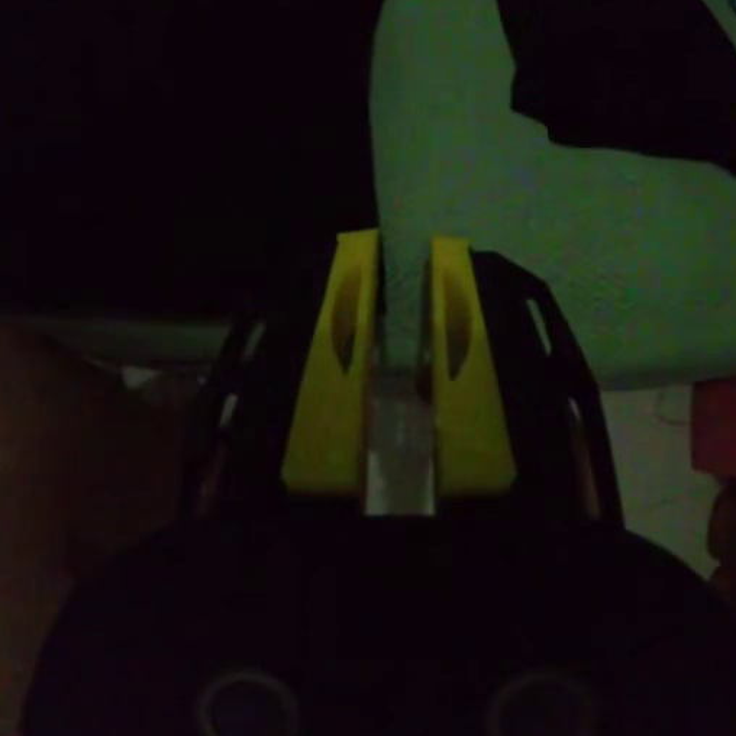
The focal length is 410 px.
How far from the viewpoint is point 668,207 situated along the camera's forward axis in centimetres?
25.5

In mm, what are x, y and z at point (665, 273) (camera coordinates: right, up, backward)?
(229, 61, -258)

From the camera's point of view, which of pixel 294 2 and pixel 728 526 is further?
pixel 728 526

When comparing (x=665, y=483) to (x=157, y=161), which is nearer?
(x=157, y=161)

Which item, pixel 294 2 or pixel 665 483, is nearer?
pixel 294 2

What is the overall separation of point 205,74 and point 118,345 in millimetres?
214

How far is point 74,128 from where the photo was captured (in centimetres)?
24.3

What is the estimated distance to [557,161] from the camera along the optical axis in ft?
0.83

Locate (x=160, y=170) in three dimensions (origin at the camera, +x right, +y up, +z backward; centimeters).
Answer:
(-14.8, 12.7, -24.2)

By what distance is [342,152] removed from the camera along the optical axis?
0.24 metres

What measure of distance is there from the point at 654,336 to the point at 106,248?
40.4cm

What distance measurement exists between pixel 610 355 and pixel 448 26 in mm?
304

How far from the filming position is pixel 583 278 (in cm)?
25.8

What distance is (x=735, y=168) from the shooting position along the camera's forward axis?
0.25 meters

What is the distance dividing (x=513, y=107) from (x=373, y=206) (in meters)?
0.14

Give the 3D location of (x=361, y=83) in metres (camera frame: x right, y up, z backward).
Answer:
(-0.009, 0.202, -0.247)

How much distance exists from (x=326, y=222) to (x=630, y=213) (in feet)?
0.75

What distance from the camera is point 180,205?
9.54 inches

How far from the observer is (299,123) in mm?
244

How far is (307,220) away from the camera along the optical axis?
24.3cm

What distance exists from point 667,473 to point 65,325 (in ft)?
3.68
